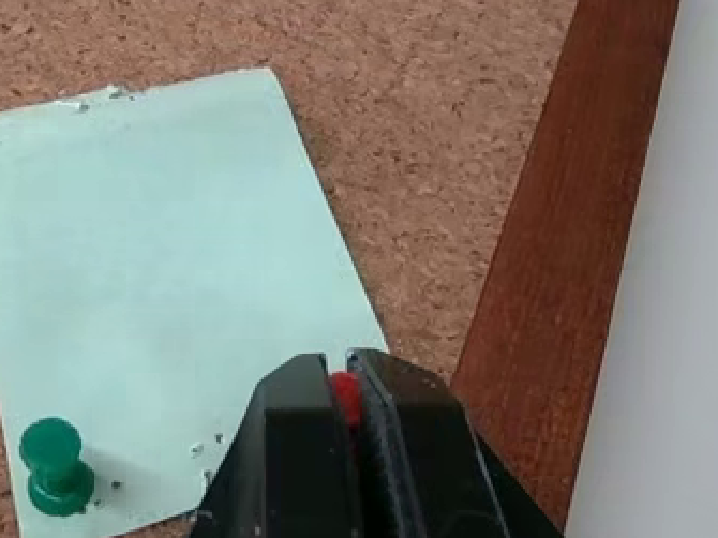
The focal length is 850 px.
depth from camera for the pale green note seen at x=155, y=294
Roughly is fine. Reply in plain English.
The pale green note seen at x=155, y=294 appears at a camera distance of 0.11 m.

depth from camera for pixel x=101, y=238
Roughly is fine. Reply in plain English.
Pixel x=101, y=238 appears at a camera distance of 0.12 m.

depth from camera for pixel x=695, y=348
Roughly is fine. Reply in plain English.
Pixel x=695, y=348 appears at a camera distance of 0.13 m.

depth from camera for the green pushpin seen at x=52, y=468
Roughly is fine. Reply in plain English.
The green pushpin seen at x=52, y=468 appears at a camera distance of 0.09 m.

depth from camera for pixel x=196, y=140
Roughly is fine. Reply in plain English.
Pixel x=196, y=140 appears at a camera distance of 0.13 m.

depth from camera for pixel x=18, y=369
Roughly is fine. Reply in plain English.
Pixel x=18, y=369 appears at a camera distance of 0.10 m.

